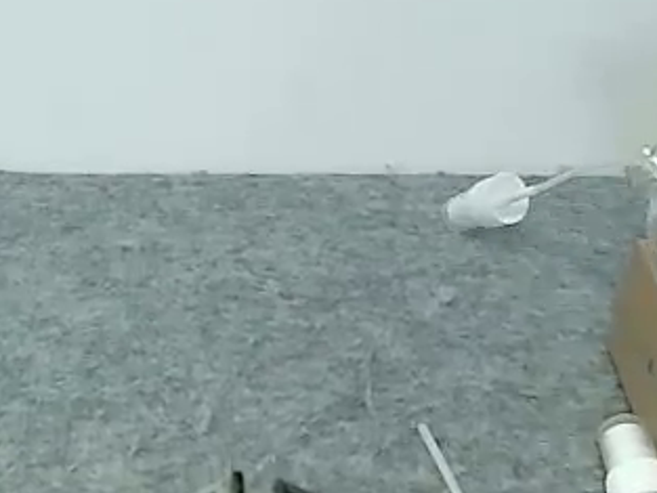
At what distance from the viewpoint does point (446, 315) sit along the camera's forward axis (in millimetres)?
407

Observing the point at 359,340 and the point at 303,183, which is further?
the point at 303,183

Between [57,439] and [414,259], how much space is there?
0.613 feet

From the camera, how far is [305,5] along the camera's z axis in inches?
18.21

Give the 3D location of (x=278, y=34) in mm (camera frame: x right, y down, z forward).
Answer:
(-24, -101, 469)

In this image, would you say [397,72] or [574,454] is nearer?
[574,454]

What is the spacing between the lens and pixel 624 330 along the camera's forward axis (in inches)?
14.70

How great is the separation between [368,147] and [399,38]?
5.9 cm

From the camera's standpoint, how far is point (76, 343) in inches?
14.90

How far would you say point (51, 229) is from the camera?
446 millimetres

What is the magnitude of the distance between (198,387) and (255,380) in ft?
0.072

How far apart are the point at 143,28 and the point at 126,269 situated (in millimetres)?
119

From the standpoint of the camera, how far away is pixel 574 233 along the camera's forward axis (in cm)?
47.2

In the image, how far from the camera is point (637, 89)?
50.2 cm

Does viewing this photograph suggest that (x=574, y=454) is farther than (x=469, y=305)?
No

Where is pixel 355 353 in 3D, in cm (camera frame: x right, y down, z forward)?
(1.1, 4.3, 38.1)

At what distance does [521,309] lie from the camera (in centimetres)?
41.5

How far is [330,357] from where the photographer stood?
0.378 meters

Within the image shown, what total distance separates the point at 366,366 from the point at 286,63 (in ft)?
0.572

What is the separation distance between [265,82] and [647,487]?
0.275m

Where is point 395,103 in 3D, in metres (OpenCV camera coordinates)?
(0.034, -0.072, 0.493)
